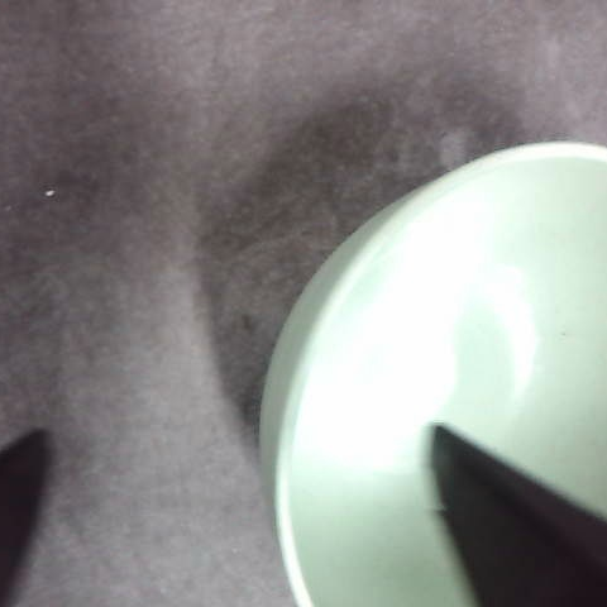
Should the TCP slide left or right to align with the green bowl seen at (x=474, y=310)? right
What is the forward (approach-axis) distance from the jaw tips to the green bowl? [inches] 2.3 inches
